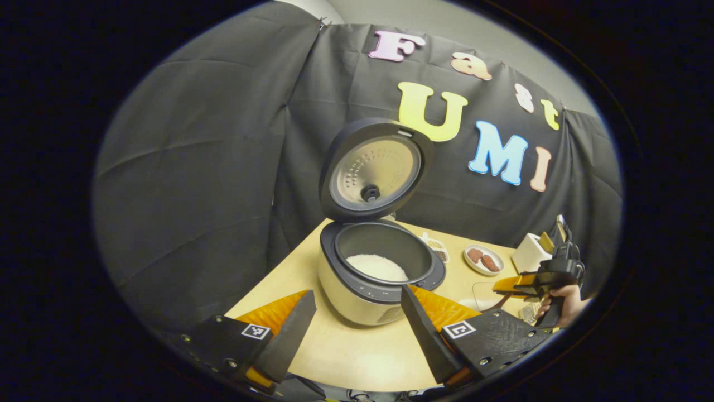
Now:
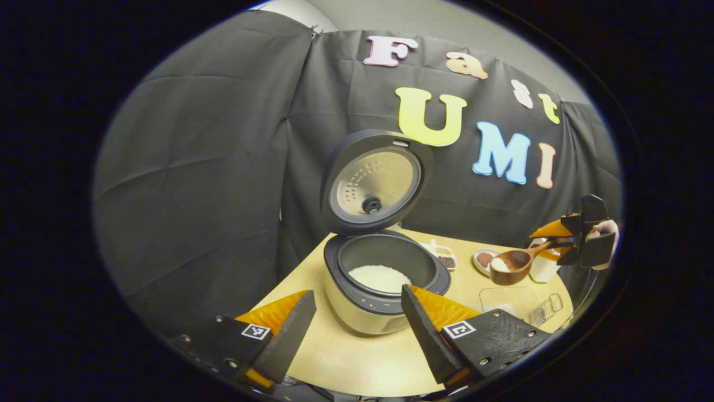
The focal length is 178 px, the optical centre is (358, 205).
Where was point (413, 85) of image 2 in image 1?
[416, 80]
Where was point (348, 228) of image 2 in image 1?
[346, 215]
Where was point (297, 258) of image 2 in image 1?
[288, 247]
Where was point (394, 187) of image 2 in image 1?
[393, 176]
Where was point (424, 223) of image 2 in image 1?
[418, 216]
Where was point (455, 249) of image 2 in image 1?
[447, 243]
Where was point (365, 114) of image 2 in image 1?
[366, 105]
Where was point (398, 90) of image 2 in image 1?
[401, 84]
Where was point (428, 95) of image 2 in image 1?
[430, 91]
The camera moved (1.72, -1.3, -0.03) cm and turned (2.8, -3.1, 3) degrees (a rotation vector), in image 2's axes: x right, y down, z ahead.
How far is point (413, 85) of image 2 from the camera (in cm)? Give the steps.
In image 1: (416, 80)
Lens distortion: too large to triangulate
Depth by eye ≈ 64.5 cm
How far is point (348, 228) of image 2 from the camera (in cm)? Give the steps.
In image 1: (346, 215)
Lens distortion: small
With the camera's turn undone = (346, 215) rotated by (-2.8, 3.1, -3) degrees = (356, 224)
Shift in x = 356 − 348 = 8 px, too small to triangulate
Depth by eye ≈ 39.3 cm
